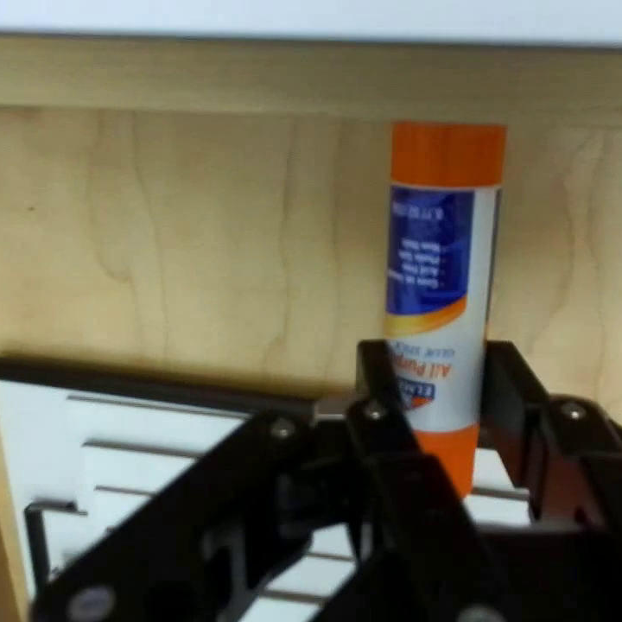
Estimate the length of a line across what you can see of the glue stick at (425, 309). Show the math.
True span ≈ 2.4 cm
Edge pixels: (386, 308), (487, 312)
Apparent span = √((487 - 386)² + (312 - 308)²) = 101 px
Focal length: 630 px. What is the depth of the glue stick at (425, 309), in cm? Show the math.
Distance from the camera = focal length · true span / apparent span = 630 · 2.4 / 101 = 15.0 cm
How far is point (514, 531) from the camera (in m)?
0.097
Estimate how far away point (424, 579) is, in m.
0.076
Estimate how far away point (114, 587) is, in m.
0.082
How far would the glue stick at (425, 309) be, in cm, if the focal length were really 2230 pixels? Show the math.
Distance from the camera = focal length · true span / apparent span = 2230 · 2.4 / 101 = 53.0 cm
